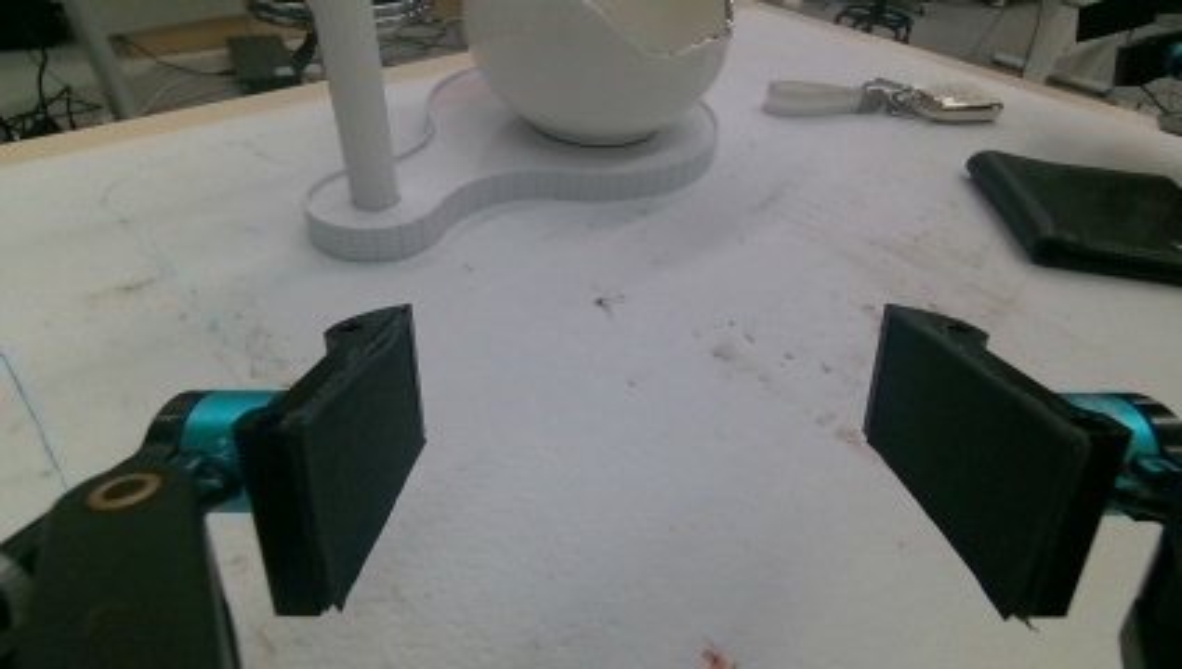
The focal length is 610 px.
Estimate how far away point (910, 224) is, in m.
0.32
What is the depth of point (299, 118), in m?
0.35
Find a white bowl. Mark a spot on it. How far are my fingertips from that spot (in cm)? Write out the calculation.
Where the fingertips would meet: at (643, 374), depth ≈ 11.4 cm
White bowl: at (597, 65), depth ≈ 26.5 cm
Forward = object depth − fingertip depth = 26.5 − 11.4 = 15.1 cm
Right of the fingertips ≈ -0.7 cm
Down from the fingertips ≈ -12.6 cm
Distance = √(forward² + right² + down²) = √(15.1² + (-0.7)² + (-12.6)²) = 19.7 cm
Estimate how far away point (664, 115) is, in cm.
30.0
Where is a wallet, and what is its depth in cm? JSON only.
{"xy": [1094, 216], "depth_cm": 30.5}
